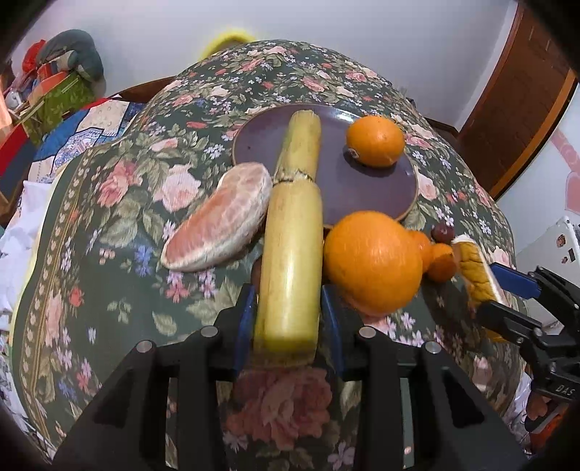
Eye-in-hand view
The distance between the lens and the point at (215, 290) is 5.3 inches.
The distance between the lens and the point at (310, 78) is 14.7 inches.
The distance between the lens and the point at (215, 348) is 2.8 inches.
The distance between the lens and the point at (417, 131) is 13.2 inches.
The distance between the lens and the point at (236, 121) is 10.4 inches.
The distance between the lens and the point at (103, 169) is 6.8 inches.
